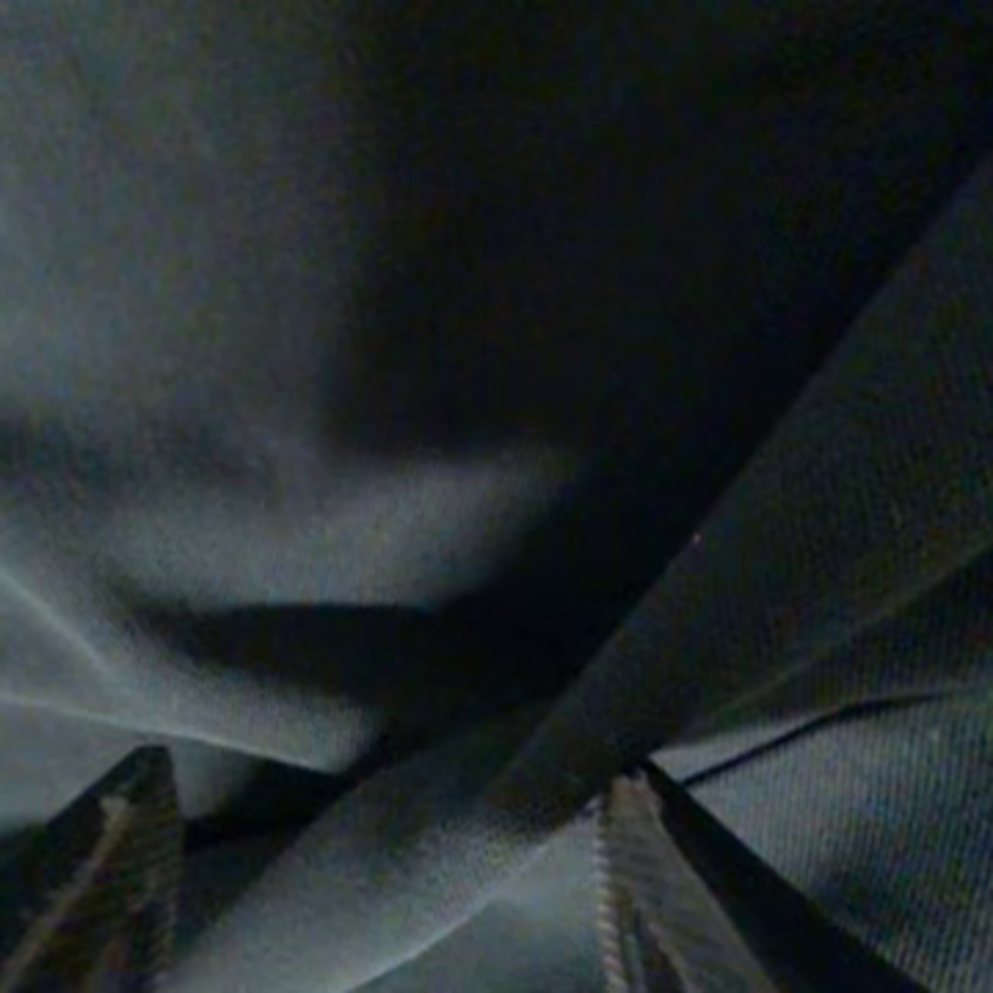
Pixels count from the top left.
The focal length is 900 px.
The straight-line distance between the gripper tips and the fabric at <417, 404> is 5.3 centimetres.
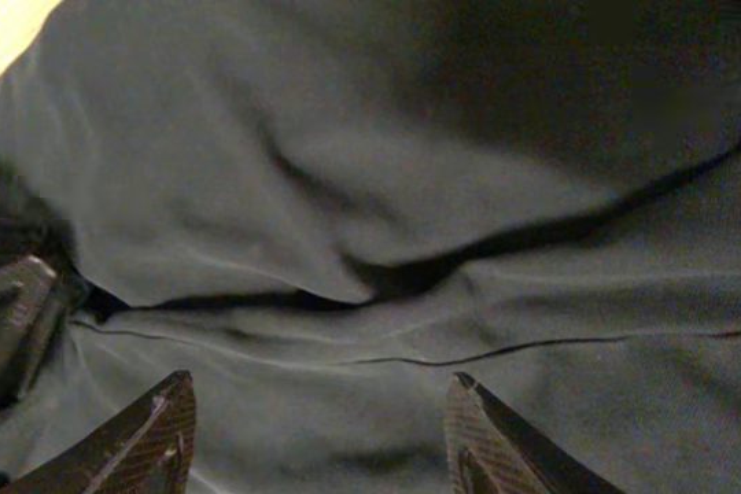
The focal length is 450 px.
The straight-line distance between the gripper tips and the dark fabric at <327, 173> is 10.9 centimetres.
